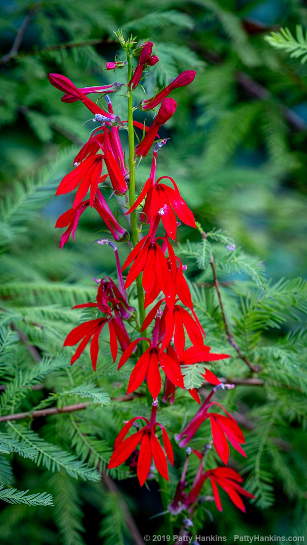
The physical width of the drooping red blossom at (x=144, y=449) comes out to 27 mm.
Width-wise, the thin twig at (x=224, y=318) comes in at 2 mm.
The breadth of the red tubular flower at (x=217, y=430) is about 29 mm.
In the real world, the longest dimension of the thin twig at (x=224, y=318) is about 80 mm.
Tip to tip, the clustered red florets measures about 196 mm.
